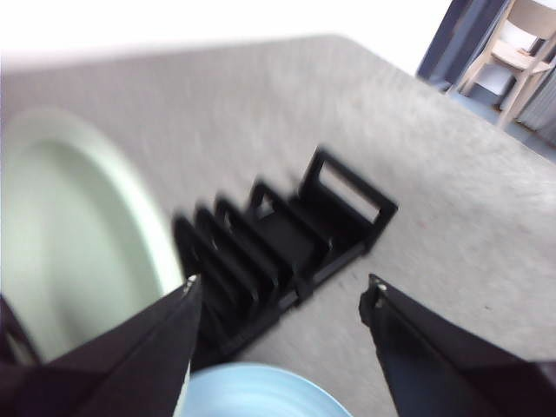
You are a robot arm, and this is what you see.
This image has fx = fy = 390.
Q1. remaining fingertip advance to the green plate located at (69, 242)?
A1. about 13.7 cm

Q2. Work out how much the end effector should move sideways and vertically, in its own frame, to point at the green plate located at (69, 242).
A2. left 14.5 cm, then down 4.4 cm

